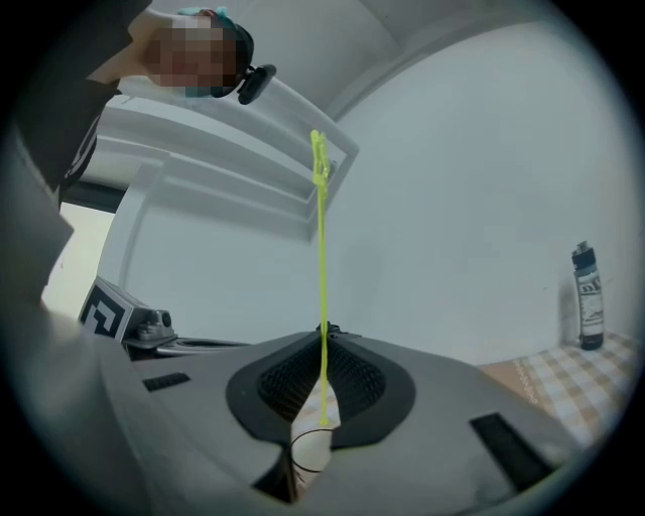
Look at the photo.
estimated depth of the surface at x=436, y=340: 402 millimeters
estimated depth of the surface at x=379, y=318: 575 millimeters
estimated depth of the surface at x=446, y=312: 399 millimeters
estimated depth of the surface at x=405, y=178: 572 millimeters
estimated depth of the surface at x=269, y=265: 782 millimeters
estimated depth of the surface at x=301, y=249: 960 millimeters
